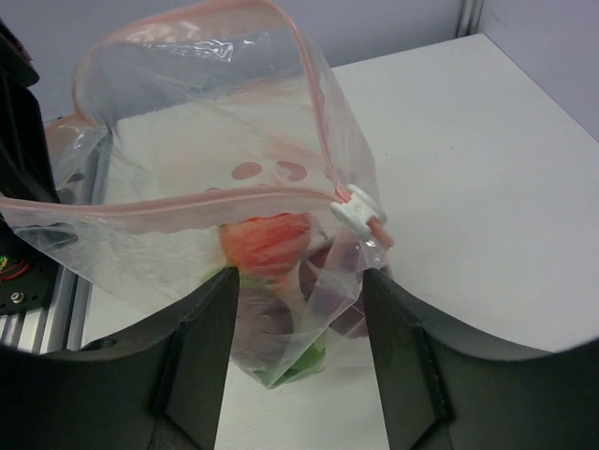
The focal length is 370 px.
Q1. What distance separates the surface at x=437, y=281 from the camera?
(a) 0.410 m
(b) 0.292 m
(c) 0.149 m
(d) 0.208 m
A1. (a) 0.410 m

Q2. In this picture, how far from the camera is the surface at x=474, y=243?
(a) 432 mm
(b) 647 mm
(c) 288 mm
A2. (a) 432 mm

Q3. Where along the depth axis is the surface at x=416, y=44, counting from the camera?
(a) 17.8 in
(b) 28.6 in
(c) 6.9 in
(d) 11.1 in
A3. (b) 28.6 in

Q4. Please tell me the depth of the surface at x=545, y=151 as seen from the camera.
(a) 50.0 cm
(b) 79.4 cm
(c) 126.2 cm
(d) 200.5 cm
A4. (a) 50.0 cm

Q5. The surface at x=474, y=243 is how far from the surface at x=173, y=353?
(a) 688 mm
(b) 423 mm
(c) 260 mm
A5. (b) 423 mm

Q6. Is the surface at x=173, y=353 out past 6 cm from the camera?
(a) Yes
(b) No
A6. (a) Yes

